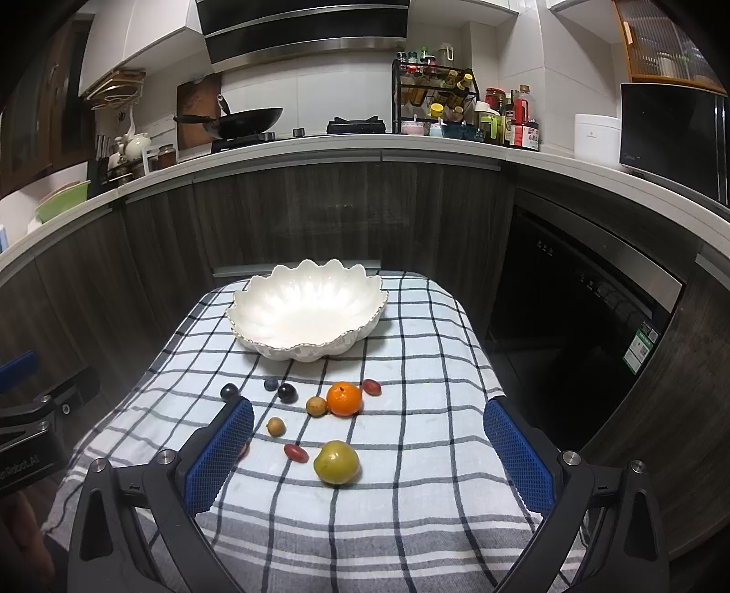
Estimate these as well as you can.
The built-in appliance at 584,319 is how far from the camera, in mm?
457mm
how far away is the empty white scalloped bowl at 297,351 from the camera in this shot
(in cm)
38.1cm
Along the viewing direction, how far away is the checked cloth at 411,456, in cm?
29.4cm
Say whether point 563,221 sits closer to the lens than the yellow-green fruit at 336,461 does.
nope
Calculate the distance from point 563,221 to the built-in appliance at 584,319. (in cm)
22.2cm
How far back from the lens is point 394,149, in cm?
67.2cm
